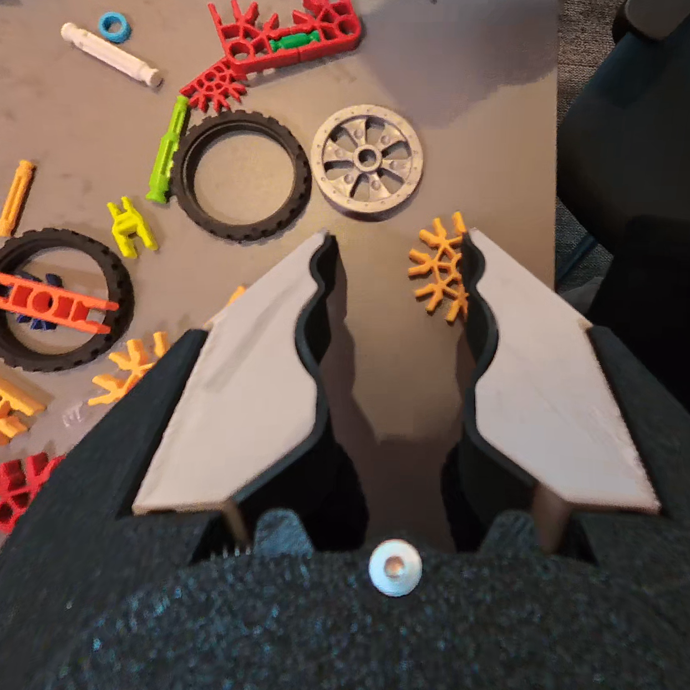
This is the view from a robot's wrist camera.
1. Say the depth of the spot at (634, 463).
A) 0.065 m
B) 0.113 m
A
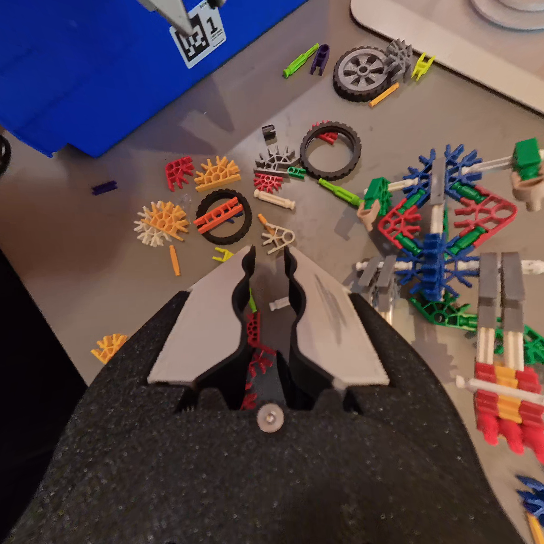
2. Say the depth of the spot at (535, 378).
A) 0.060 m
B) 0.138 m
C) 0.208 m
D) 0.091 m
D
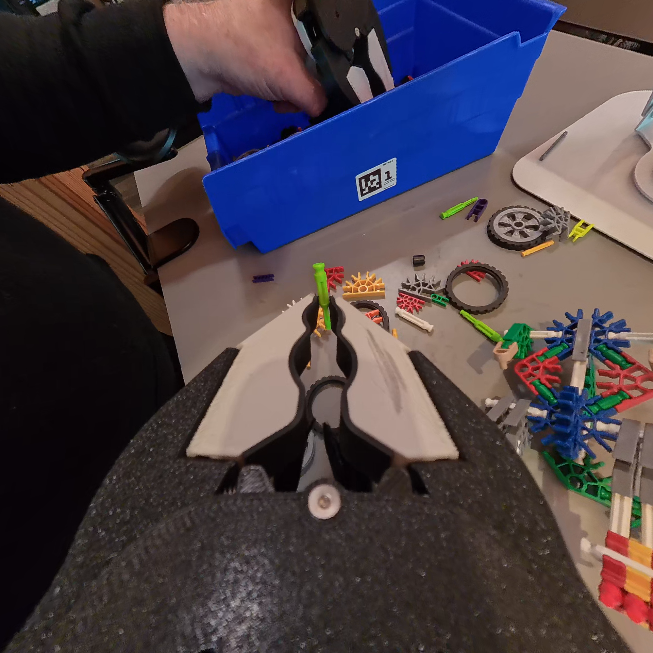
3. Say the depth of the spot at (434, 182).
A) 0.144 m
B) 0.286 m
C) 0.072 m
B
